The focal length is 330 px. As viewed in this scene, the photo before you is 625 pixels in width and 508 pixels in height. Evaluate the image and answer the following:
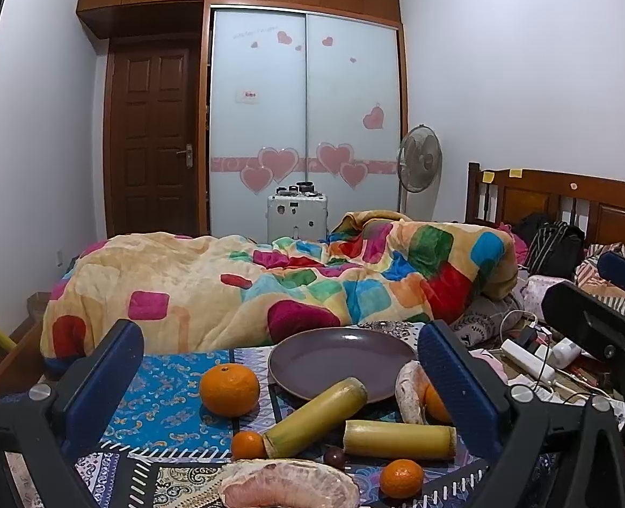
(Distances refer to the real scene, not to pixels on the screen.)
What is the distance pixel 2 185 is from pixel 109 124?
5.022 ft

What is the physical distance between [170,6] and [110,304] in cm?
225.4

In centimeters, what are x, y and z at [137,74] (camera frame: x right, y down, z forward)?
(-149.6, -154.8, 225.5)

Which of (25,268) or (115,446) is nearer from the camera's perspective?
(115,446)

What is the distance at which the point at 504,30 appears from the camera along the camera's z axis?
4.105ft

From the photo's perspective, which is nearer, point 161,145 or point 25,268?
point 25,268

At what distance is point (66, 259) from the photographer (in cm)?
183.2

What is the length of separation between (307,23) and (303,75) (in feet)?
1.427

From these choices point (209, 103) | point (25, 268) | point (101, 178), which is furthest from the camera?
point (101, 178)

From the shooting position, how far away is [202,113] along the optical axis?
1967 mm

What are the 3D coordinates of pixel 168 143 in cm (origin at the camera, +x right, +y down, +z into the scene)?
(-121.3, -93.1, 250.1)

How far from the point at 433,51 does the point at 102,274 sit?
2.354 metres

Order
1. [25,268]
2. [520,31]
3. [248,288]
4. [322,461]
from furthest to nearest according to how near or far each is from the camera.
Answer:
1. [25,268]
2. [520,31]
3. [248,288]
4. [322,461]

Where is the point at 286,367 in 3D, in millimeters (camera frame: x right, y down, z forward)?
(-32, 150, 420)

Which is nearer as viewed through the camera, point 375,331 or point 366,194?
point 375,331

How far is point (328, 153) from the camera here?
7.530 ft

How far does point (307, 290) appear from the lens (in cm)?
81.4

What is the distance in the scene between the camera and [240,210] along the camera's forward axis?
223.3 centimetres

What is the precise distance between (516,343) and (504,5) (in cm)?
170.0

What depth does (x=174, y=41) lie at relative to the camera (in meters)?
2.262

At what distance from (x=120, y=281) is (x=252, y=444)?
2.013ft

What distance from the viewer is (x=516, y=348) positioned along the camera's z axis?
0.700 m

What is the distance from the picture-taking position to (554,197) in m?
1.198
